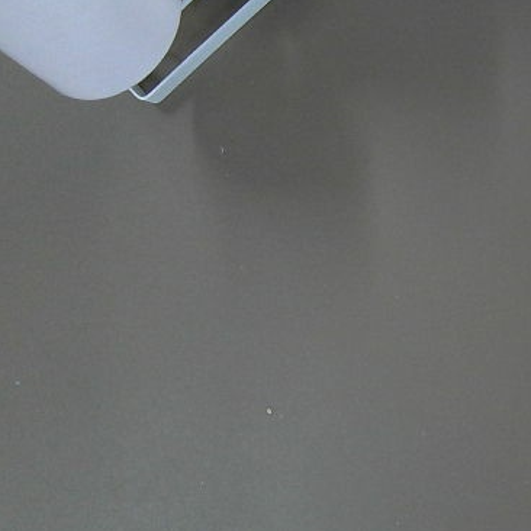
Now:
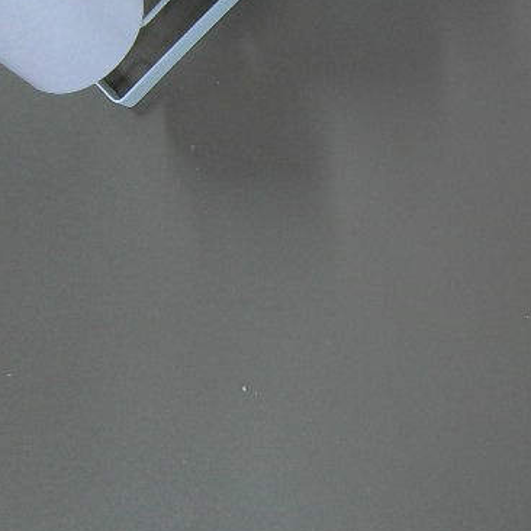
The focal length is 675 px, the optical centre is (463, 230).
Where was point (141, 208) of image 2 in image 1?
[165, 213]
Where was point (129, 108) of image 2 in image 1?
[154, 104]
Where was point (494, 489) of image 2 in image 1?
[529, 530]
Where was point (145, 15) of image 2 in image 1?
[180, 7]
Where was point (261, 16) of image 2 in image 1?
[303, 11]
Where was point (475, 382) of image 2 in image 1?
[515, 418]
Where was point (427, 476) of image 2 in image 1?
[459, 513]
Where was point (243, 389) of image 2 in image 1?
[268, 412]
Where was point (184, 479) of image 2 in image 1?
[203, 502]
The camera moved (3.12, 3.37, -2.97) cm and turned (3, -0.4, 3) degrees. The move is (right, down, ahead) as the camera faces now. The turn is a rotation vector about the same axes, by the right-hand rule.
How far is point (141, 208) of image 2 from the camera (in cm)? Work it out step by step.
Same point in image 1: (165, 213)
Lens distortion: small
With the camera's turn undone = (165, 213) rotated by (-3, 0.4, -3) degrees = (171, 264)
Parallax in y = 264 - 208 = 56 px
Pixels from centre = 264 - 230 = 34 px
Depth = (focal length * move down - pixels from centre * move ahead) / parallax = (675 * 3.37 - 34 * (-2.97)) / 56 = (2274.75 - (-100.98)) / 56 = 2375.73 / 56 = 42.4 cm
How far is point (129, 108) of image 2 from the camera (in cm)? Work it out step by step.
Same point in image 1: (154, 104)
Lens distortion: small
With the camera's turn undone = (154, 104) rotated by (-3, 0.4, -3) degrees = (157, 157)
Parallax in y = 157 - 108 = 49 px
Pixels from centre = 157 - 230 = -73 px
Depth = (focal length * move down - pixels from centre * move ahead) / parallax = (675 * 3.37 - (-73) * (-2.97)) / 49 = (2274.75 - 216.81) / 49 = 2057.94 / 49 = 42.0 cm
